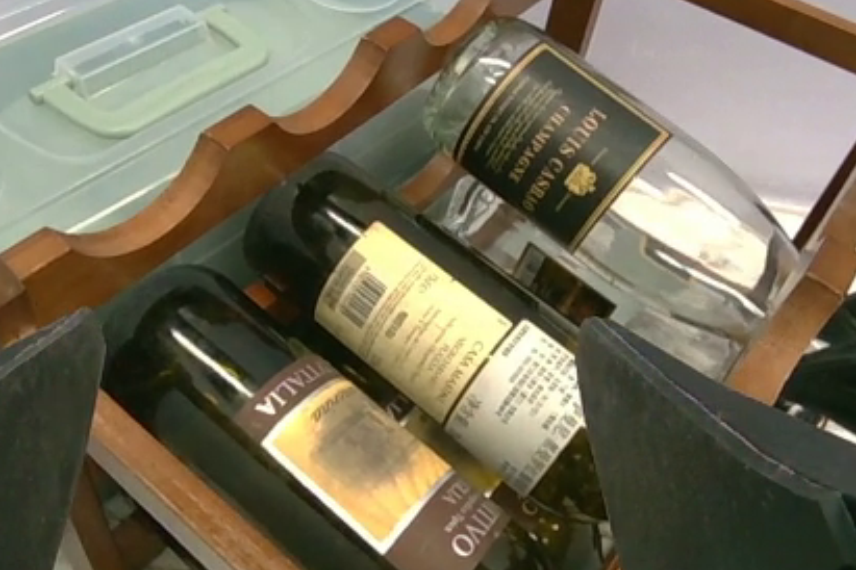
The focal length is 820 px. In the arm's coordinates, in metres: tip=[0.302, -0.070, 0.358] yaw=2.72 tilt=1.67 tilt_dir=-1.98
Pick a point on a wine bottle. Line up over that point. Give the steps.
Wine bottle: at (684, 213)
Going straight down, the gripper lands at: (311, 562)
Offset right in the image ≈ 0.158 m
Offset up in the image ≈ 0.172 m
Image right, in the arm's axes = (cos(yaw), sin(yaw)) = (cos(2.72), sin(2.72)) = (-0.912, 0.409)
Image up, in the arm's axes = (-sin(yaw), cos(yaw)) = (-0.409, -0.912)
Move = offset right · image right + offset up · image up = 0.158 · (-0.912, 0.409) + 0.172 · (-0.409, -0.912) = (-0.214, -0.092) m
Target = tip + move = (0.302, -0.070) + (-0.214, -0.092) = (0.088, -0.162) m
Distance to move = √((-0.214)² + (-0.092)²) = 0.233 m
Lined up already (within 0.02 m)? 0.233 ≥ 0.02, so no
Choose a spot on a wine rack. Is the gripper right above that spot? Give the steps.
Wine rack: at (242, 159)
Going straight down, the gripper lands at: (311, 562)
Offset right in the image ≈ -0.036 m
Offset up in the image ≈ 0.164 m
Image right, in the arm's axes = (cos(yaw), sin(yaw)) = (cos(2.72), sin(2.72)) = (-0.912, 0.409)
Image up, in the arm's axes = (-sin(yaw), cos(yaw)) = (-0.409, -0.912)
Move = offset right · image right + offset up · image up = -0.036 · (-0.912, 0.409) + 0.164 · (-0.409, -0.912) = (-0.034, -0.164) m
Target = tip + move = (0.302, -0.070) + (-0.034, -0.164) = (0.268, -0.234) m
Distance to move = √((-0.034)² + (-0.164)²) = 0.167 m
Lined up (within 0.02 m)? 0.167 ≥ 0.02, so no
